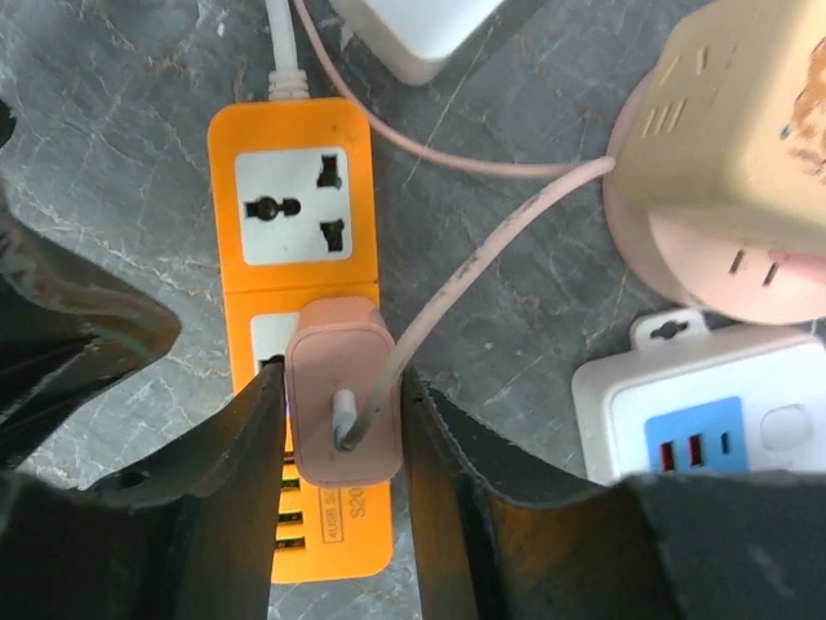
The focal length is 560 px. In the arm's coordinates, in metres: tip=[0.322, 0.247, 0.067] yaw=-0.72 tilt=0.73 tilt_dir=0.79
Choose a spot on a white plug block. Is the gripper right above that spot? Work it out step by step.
White plug block: at (707, 403)
Where the gripper would land: (343, 374)
Offset right in the image ≈ 0.123 m
Offset up in the image ≈ -0.019 m
Image right, in the arm's axes = (cos(yaw), sin(yaw)) = (cos(-0.72), sin(-0.72)) = (0.752, -0.659)
Image up, in the arm's axes = (-sin(yaw), cos(yaw)) = (0.659, 0.752)
Move = offset right × image right + offset up × image up = 0.123 × (0.752, -0.659) + (-0.019) × (0.659, 0.752) = (0.080, -0.095) m
Goal = tip + move = (0.322, 0.247) + (0.080, -0.095) = (0.402, 0.152) m
Length of the move = √(0.080² + (-0.095)²) = 0.124 m
Lined up (within 0.02 m)? 0.124 ≥ 0.02, so no
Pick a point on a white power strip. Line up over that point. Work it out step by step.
White power strip: at (414, 31)
Where the gripper would land: (343, 374)
Offset right in the image ≈ 0.022 m
Offset up in the image ≈ 0.095 m
Image right, in the arm's axes = (cos(yaw), sin(yaw)) = (cos(-0.72), sin(-0.72)) = (0.752, -0.659)
Image up, in the arm's axes = (-sin(yaw), cos(yaw)) = (0.659, 0.752)
Move = offset right × image right + offset up × image up = 0.022 × (0.752, -0.659) + 0.095 × (0.659, 0.752) = (0.079, 0.057) m
Goal = tip + move = (0.322, 0.247) + (0.079, 0.057) = (0.401, 0.304) m
Length of the move = √(0.079² + 0.057²) = 0.097 m
Already lined up (within 0.02 m)? 0.097 ≥ 0.02, so no
